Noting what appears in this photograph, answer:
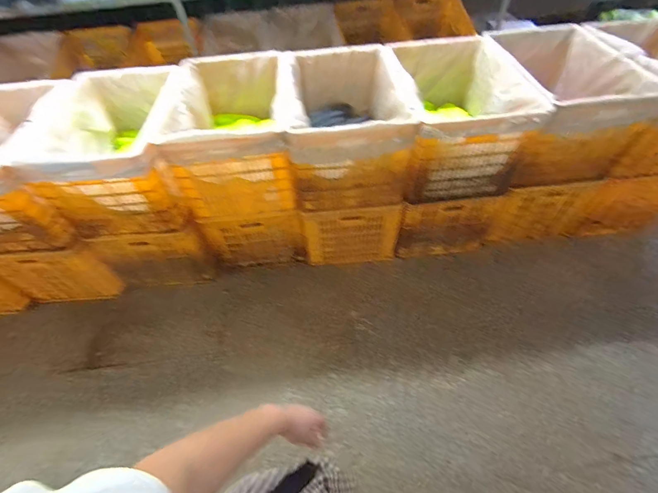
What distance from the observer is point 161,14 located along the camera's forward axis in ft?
7.148

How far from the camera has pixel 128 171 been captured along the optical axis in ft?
3.836

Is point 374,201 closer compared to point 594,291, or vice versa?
point 374,201

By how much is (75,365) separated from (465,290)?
1.962 meters

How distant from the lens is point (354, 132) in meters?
1.127

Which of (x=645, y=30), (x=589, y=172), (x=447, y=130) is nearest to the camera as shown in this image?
(x=447, y=130)

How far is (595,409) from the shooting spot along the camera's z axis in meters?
1.236

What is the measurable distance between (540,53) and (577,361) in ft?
4.995

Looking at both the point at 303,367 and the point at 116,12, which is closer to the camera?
the point at 303,367

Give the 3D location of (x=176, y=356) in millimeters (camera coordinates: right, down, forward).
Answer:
(-730, 527, 1529)

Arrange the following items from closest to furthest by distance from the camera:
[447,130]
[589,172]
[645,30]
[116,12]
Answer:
[447,130]
[589,172]
[645,30]
[116,12]

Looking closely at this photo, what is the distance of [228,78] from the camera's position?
60.87 inches

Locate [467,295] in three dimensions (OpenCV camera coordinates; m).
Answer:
(0.714, 0.256, 1.649)

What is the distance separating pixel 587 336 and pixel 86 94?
2515 millimetres

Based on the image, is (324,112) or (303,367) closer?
(303,367)

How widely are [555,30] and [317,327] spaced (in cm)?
189.0

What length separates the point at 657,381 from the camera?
1284 millimetres

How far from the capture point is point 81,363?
1521mm

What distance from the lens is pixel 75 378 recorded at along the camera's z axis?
1492 mm

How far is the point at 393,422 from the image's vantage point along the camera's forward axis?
1.266 m

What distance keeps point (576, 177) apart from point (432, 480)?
1423 millimetres

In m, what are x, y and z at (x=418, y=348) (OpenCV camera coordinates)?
(0.403, 0.459, 1.440)

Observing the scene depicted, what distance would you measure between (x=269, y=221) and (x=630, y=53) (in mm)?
1698
